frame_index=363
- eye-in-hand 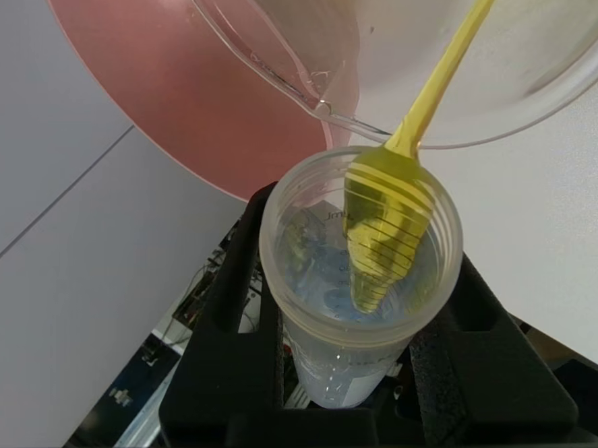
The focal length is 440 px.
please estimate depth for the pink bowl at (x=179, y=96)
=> The pink bowl at (x=179, y=96) sits about 9.7 in away.
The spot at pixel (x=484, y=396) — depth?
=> Depth: 2.6 in.
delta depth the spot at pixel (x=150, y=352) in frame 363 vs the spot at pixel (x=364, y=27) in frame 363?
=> 108.5 in, approximately.
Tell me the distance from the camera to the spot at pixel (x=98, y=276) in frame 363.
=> About 18.4 in from the camera.
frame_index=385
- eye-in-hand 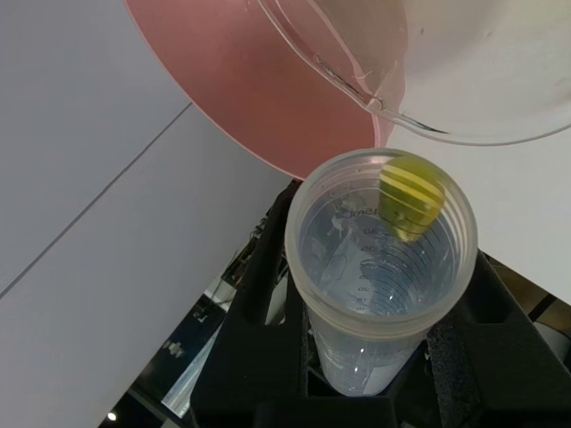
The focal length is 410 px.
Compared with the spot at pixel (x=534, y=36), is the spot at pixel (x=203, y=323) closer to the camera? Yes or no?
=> No
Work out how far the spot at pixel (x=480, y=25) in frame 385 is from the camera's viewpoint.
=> Estimated at 7.1 in.
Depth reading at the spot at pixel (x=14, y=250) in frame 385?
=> About 13.1 in.
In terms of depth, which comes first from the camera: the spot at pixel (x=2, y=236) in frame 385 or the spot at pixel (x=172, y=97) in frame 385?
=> The spot at pixel (x=2, y=236) in frame 385 is closer to the camera.
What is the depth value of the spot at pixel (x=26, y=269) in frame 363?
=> 14.3 in or so.
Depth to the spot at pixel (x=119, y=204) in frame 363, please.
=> It's roughly 17.1 in from the lens.
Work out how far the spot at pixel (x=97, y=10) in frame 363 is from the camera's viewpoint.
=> Close to 8.0 in.
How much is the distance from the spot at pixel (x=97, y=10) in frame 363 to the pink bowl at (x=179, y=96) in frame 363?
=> Somewhere around 2.3 in.
